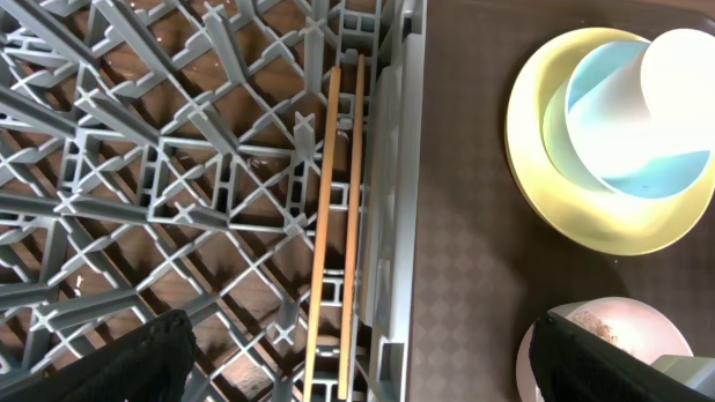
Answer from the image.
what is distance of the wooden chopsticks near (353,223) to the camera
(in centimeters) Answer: 26.2 cm
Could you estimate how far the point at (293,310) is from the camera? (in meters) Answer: 0.260 m
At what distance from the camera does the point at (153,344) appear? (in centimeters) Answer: 8.0 cm
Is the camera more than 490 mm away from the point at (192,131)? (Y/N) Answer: N
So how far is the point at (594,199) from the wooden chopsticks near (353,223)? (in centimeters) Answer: 19.9 cm
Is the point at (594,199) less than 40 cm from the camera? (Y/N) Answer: Y
